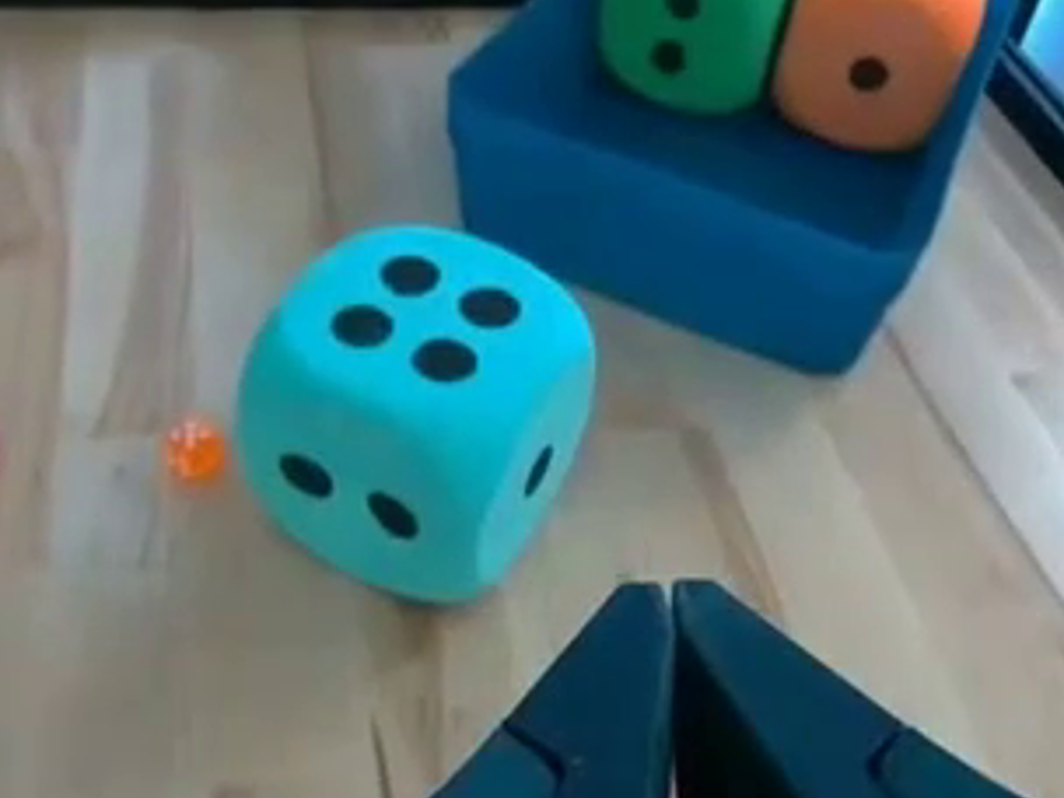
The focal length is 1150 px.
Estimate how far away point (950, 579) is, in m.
0.38
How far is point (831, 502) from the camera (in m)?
0.39
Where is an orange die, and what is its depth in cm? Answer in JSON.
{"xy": [887, 15], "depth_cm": 48.9}
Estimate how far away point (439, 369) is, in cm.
30.0
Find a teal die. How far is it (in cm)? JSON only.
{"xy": [421, 358], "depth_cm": 30.2}
